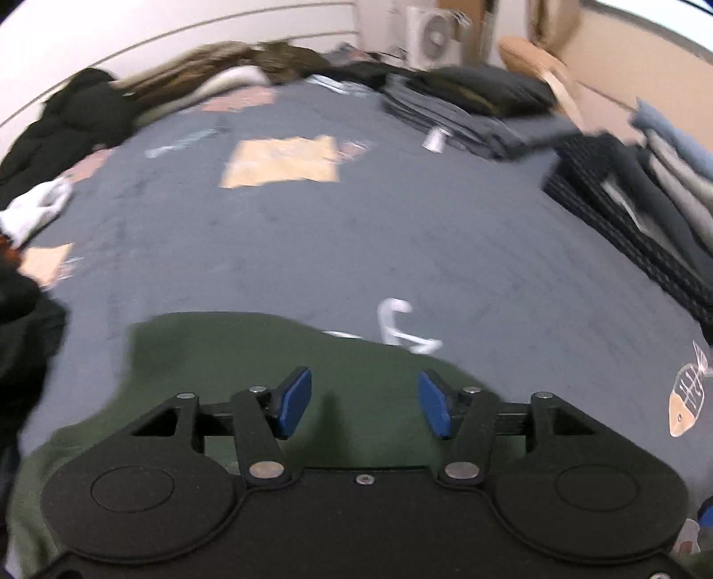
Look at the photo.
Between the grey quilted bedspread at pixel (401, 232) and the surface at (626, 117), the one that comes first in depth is the grey quilted bedspread at pixel (401, 232).
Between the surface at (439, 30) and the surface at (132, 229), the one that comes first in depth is the surface at (132, 229).
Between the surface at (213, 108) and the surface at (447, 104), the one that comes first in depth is the surface at (447, 104).
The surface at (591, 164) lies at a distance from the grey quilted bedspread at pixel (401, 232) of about 27.9cm.
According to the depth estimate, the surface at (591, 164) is 34.3cm from the camera.
